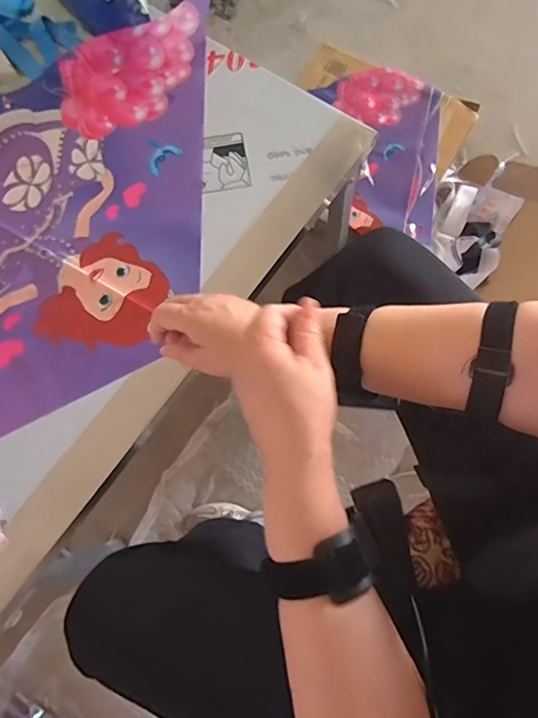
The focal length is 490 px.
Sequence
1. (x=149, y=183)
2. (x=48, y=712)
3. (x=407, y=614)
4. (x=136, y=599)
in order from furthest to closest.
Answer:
1. (x=48, y=712)
2. (x=149, y=183)
3. (x=136, y=599)
4. (x=407, y=614)

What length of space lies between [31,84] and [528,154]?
105.8cm

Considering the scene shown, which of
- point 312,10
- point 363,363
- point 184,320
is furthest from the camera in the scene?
point 312,10

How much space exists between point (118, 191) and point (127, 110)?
13.1cm

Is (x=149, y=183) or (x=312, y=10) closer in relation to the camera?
(x=149, y=183)

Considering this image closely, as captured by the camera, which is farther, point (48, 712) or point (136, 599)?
point (48, 712)

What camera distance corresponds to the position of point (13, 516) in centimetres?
57.9

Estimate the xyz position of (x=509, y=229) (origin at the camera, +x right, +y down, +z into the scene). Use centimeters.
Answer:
(51.8, -27.8, 102.5)

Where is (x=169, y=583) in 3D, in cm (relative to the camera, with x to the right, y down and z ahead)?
(-10.9, 24.8, 56.9)

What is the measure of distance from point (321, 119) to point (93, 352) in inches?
17.20

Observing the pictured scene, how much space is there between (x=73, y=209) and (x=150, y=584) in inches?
18.91

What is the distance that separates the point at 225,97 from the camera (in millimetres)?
702

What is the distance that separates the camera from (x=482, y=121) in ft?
3.751

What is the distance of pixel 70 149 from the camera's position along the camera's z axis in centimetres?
69.9

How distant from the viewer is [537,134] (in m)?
1.155

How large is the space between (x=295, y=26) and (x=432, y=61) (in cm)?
36.7

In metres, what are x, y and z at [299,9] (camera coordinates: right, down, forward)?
(0.080, -0.925, 1.260)

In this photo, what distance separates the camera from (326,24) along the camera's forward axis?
1.227 metres

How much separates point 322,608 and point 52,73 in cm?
76.1

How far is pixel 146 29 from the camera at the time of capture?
695 mm

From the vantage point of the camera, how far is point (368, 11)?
48.31 inches

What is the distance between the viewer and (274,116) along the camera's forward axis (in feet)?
2.252
